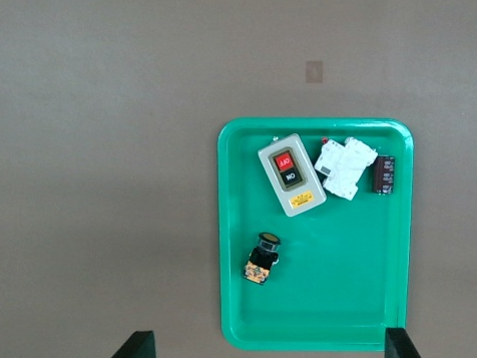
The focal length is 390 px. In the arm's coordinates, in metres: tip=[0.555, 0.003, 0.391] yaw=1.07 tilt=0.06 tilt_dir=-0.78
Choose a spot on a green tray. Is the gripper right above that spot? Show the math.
Green tray: at (332, 295)
Spot straight below the gripper: (293, 198)
Gap right in the image ≈ 0.053 m
Gap up in the image ≈ -0.155 m
Image right, in the arm's axes = (cos(yaw), sin(yaw)) = (cos(1.07), sin(1.07)) = (0.480, 0.877)
Image up, in the arm's axes = (-sin(yaw), cos(yaw)) = (-0.877, 0.480)
Move = gap right * image right + gap up * image up = 0.053 * (0.480, 0.877) + (-0.155) * (-0.877, 0.480) = (0.161, -0.028) m
Target = tip + move = (0.555, 0.003) + (0.161, -0.028) = (0.716, -0.025) m
Distance to move = sqrt(0.161^2 + (-0.028)^2) = 0.163 m
Lined up (within 0.02 m)? 0.163 >= 0.02, so no
